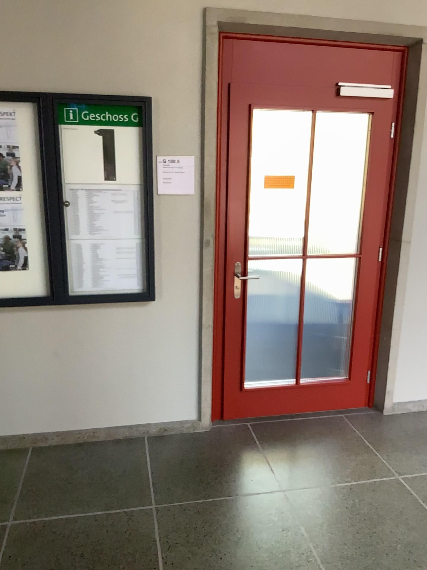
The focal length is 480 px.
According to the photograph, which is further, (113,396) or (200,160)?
(113,396)

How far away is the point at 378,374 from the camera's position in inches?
131

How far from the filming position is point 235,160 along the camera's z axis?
2816mm

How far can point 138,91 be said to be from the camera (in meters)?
2.56

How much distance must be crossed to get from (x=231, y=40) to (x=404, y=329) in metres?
2.11

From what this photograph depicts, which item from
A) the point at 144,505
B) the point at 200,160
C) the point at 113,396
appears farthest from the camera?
the point at 113,396

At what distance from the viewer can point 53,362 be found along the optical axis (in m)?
2.81

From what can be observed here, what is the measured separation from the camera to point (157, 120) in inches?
103

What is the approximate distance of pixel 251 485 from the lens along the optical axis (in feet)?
8.29

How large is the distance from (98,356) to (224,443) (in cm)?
94

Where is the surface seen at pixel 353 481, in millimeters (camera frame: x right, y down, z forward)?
(762, 1092, 2574)

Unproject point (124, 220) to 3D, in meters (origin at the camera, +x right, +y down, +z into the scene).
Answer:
(-0.50, -0.33, 2.70)

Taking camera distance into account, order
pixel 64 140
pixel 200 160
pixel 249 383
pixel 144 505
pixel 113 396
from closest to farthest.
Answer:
pixel 144 505 < pixel 64 140 < pixel 200 160 < pixel 113 396 < pixel 249 383

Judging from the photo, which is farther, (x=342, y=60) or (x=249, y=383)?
(x=249, y=383)

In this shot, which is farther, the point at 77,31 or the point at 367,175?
the point at 367,175

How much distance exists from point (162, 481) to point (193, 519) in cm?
33

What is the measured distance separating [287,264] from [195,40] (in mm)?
1395

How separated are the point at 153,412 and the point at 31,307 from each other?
99 centimetres

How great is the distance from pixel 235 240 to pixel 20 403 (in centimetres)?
162

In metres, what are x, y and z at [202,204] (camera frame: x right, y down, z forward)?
(-0.06, -0.44, 2.82)

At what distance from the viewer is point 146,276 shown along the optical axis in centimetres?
279

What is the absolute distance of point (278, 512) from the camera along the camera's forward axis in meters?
2.34

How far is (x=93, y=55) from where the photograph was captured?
8.14 feet
